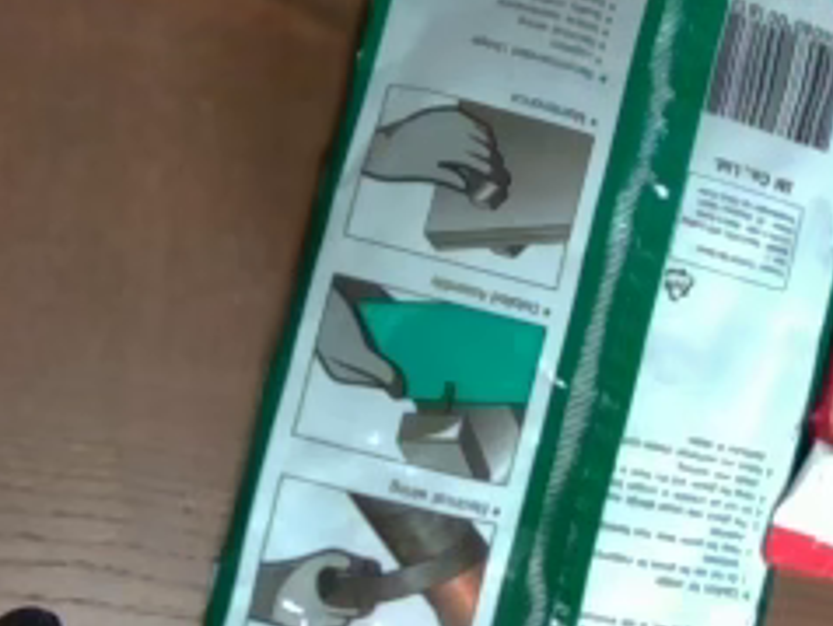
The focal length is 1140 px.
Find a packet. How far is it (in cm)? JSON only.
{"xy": [488, 610], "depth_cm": 26.5}
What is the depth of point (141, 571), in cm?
26.4
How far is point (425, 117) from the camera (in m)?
0.268
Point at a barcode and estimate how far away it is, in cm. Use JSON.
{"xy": [775, 71], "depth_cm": 28.9}
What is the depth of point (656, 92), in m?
0.280
